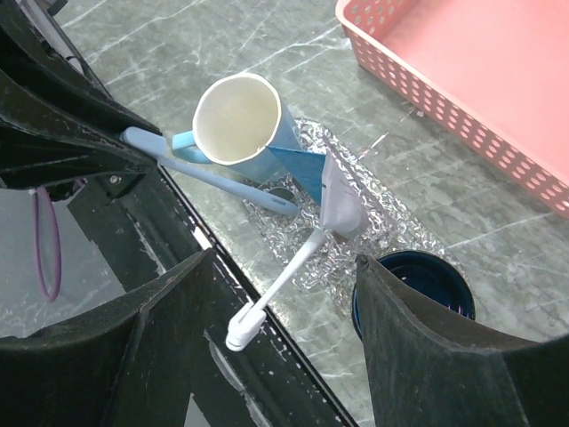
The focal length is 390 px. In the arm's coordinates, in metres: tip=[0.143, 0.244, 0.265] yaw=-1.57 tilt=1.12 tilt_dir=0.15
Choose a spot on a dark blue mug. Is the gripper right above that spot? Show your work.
Dark blue mug: pixel (451, 288)
Where the gripper would land: (366, 285)
Gap right in the image ≈ 0.075 m
Gap up in the image ≈ -0.006 m
Image right, in the arm's axes = (cos(yaw), sin(yaw)) = (cos(-1.57), sin(-1.57)) = (0.001, -1.000)
Image up, in the arm's axes = (-sin(yaw), cos(yaw)) = (1.000, 0.001)
Move = gap right × image right + gap up × image up = 0.075 × (0.001, -1.000) + (-0.006) × (1.000, 0.001) = (-0.006, -0.075) m
New position = tip + move = (0.143, 0.244) + (-0.006, -0.075) = (0.137, 0.169) m
Length of the move = √((-0.006)² + (-0.075)²) = 0.075 m
Lined up (within 0.02 m)? 0.075 ≥ 0.02, so no
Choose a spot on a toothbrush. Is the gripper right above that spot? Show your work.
Toothbrush: pixel (147, 141)
Where the gripper would land: (366, 285)
Gap right in the image ≈ -0.101 m
Gap up in the image ≈ 0.078 m
Image right, in the arm's axes = (cos(yaw), sin(yaw)) = (cos(-1.57), sin(-1.57)) = (0.001, -1.000)
Image up, in the arm's axes = (-sin(yaw), cos(yaw)) = (1.000, 0.001)
Move = gap right × image right + gap up × image up = -0.101 × (0.001, -1.000) + 0.078 × (1.000, 0.001) = (0.078, 0.101) m
New position = tip + move = (0.143, 0.244) + (0.078, 0.101) = (0.221, 0.345) m
Length of the move = √(0.078² + 0.101²) = 0.128 m
Lined up (within 0.02 m)? 0.128 ≥ 0.02, so no
